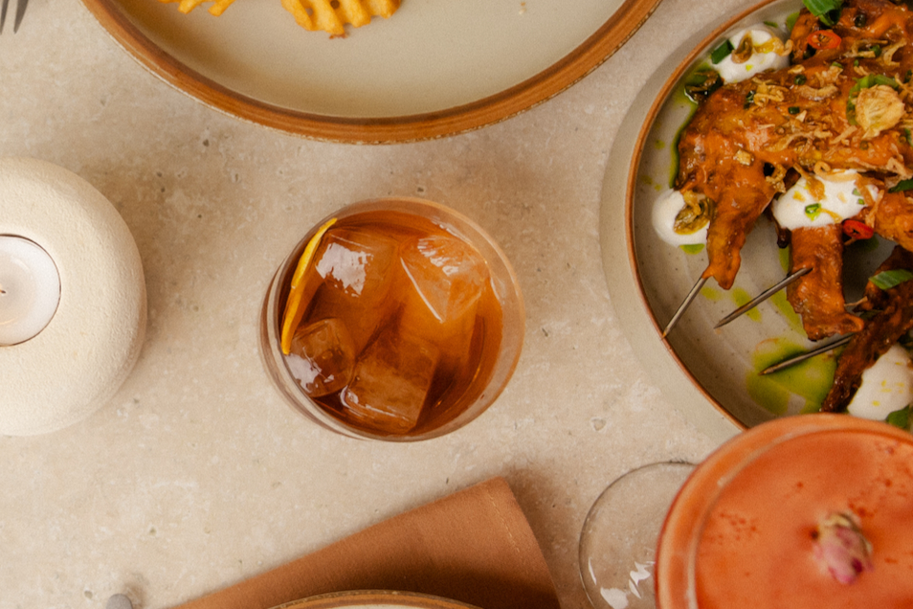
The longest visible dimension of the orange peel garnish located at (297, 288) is 0.047 meters.
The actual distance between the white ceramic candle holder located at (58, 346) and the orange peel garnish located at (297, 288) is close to 0.079 meters.
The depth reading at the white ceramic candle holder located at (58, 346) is 0.364 meters.
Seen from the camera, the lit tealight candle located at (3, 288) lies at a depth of 0.363 meters.
